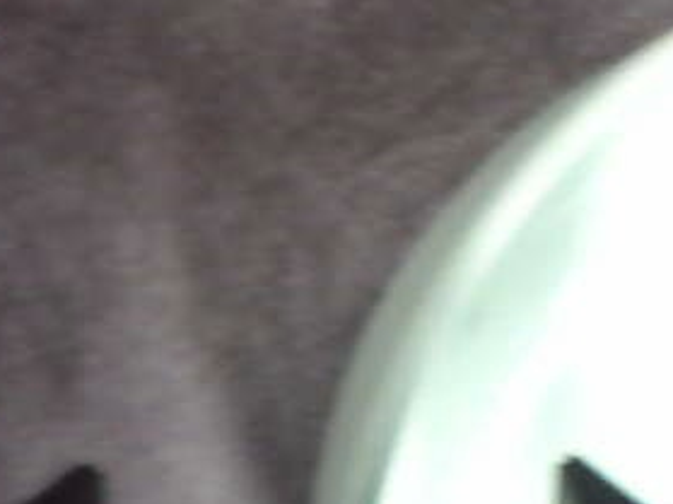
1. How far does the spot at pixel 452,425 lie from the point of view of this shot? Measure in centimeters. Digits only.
13.8
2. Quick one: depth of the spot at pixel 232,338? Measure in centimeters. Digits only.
14.8
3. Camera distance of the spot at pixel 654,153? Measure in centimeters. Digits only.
14.3
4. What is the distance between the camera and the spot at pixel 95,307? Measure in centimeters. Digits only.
14.3
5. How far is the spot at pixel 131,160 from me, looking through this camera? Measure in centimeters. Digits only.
14.3
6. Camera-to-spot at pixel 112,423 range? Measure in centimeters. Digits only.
14.5
